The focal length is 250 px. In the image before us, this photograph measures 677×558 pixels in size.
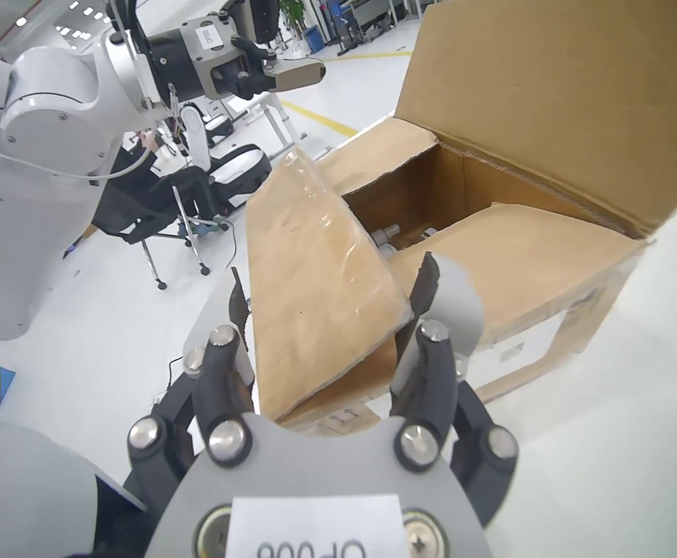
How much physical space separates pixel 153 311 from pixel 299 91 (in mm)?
3974

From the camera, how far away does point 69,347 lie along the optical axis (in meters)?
2.120

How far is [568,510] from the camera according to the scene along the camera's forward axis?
167 millimetres

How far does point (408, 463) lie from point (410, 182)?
1.097ft

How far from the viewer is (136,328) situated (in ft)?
5.927

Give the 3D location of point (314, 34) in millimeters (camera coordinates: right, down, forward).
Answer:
(-274, -4877, 4971)

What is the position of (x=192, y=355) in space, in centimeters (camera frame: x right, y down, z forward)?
(-4.6, 2.9, 8.5)

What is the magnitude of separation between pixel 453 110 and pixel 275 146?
2.931 metres

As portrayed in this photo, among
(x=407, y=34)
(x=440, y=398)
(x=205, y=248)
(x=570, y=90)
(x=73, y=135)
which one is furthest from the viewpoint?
(x=407, y=34)

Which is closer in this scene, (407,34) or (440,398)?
(440,398)

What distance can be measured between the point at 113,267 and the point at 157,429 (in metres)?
3.604

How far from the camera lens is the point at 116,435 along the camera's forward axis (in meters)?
1.271

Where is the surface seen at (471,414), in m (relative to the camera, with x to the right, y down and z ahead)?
(0.045, 0.045, 0.077)

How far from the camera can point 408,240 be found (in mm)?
379

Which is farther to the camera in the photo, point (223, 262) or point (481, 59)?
point (223, 262)

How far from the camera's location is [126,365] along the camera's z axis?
159.3 centimetres

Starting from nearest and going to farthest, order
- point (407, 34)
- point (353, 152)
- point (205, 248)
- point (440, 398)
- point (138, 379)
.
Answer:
point (440, 398) → point (353, 152) → point (138, 379) → point (205, 248) → point (407, 34)

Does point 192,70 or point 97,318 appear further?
point 97,318

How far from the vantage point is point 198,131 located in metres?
1.788

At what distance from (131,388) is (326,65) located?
5.334 m

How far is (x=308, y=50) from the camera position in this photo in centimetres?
527.1

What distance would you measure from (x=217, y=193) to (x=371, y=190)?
6.730 feet

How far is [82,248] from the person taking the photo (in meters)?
3.948
